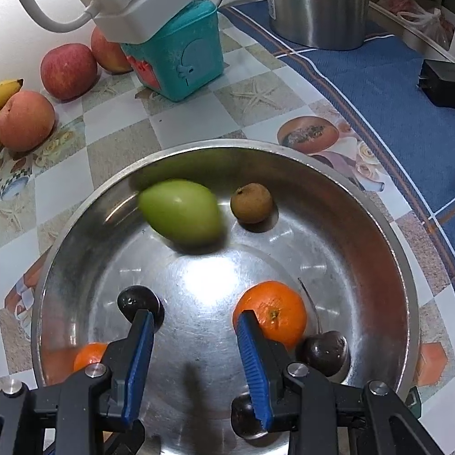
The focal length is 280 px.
To pick up the green fruit located at column 182, row 209, how wide is it across?
(1) 7.1 centimeters
(2) 4.6 centimeters
-> (2)
Distance of the green fruit located at column 182, row 209 relative to the metal basin located at column 329, row 238?
(1) 43.4 centimeters
(2) 9.5 centimeters
(3) 20.3 centimeters
-> (2)
i need the depth for the green fruit located at column 182, row 209
(1) 16.9 centimeters
(2) 24.2 centimeters
-> (1)
